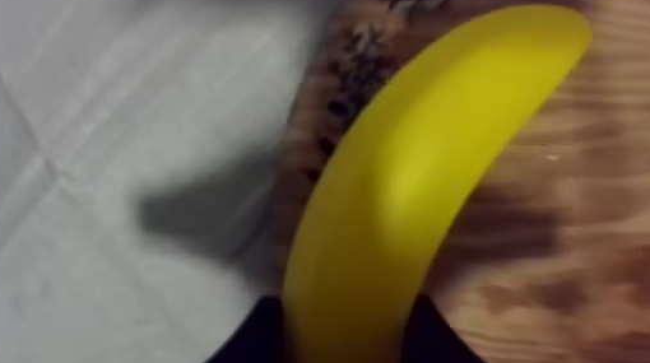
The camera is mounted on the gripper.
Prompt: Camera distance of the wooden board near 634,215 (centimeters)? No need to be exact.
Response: 17

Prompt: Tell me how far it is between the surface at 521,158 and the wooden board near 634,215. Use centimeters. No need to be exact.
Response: 5

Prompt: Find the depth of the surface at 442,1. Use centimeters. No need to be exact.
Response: 16

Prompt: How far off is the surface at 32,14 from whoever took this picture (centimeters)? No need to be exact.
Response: 19

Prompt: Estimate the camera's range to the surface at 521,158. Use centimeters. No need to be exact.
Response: 17

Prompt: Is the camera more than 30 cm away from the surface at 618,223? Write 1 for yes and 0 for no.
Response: 0

